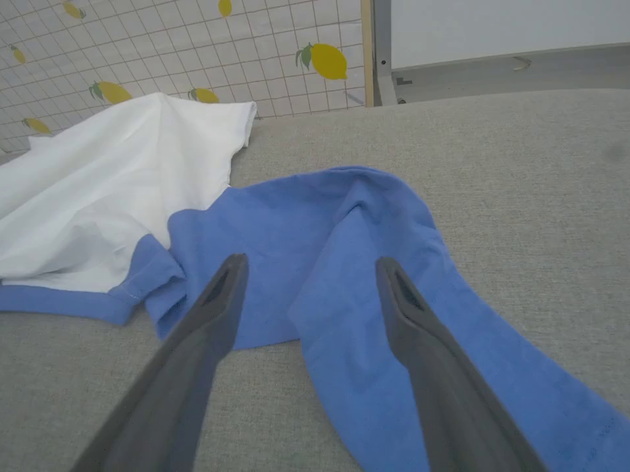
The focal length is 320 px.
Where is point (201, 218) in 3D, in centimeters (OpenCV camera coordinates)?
(-8.5, -1.3, 23.9)

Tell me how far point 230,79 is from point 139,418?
2.981 ft

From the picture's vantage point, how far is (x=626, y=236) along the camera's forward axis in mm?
210

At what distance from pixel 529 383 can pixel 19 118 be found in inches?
55.22

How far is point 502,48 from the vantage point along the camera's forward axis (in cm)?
89.9

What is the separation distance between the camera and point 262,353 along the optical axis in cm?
18.9

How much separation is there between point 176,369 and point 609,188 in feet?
0.991

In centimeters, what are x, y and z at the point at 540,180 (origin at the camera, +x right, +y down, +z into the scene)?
(16.8, -4.1, 24.6)

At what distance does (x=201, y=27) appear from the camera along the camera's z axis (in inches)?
28.80

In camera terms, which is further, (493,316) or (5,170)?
(5,170)

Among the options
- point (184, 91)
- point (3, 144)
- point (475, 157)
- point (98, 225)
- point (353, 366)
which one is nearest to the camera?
point (353, 366)

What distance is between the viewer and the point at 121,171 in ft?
0.992

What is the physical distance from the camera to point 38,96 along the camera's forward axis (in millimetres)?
896

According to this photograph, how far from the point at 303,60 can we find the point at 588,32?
76.6cm

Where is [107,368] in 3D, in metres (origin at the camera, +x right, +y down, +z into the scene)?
(-0.132, 0.084, 0.198)

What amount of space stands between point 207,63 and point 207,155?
2.075ft

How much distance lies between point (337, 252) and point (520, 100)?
0.280m

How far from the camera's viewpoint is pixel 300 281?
8.38 inches

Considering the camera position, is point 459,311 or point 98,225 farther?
point 98,225

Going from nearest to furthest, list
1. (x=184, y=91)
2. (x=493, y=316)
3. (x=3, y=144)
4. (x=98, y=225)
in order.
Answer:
(x=493, y=316) < (x=98, y=225) < (x=184, y=91) < (x=3, y=144)

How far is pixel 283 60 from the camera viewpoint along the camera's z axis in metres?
0.780

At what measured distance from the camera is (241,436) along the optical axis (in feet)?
0.543

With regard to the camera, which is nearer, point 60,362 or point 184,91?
point 60,362
